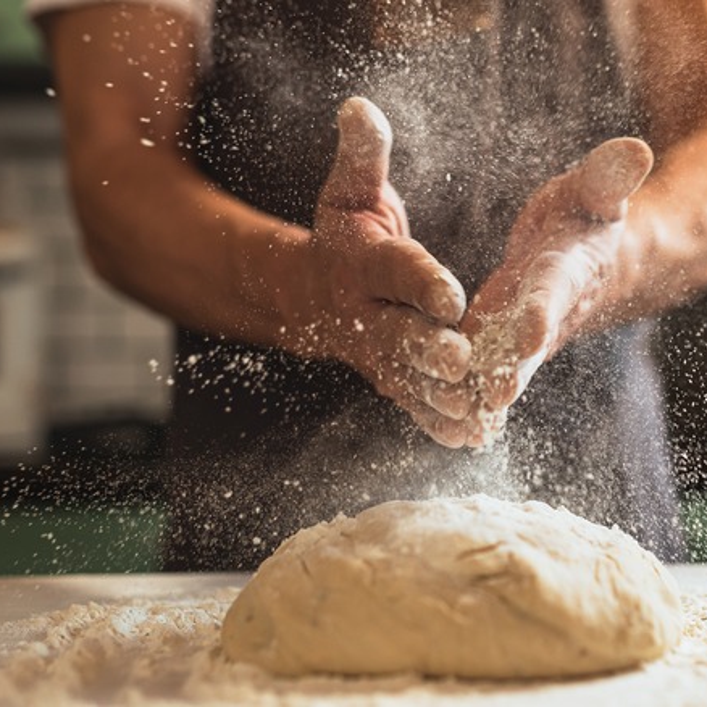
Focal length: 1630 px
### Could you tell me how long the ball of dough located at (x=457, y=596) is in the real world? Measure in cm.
I'd say 25 centimeters.

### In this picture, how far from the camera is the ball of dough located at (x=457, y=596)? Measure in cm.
Roughly 90 centimeters from the viewpoint.

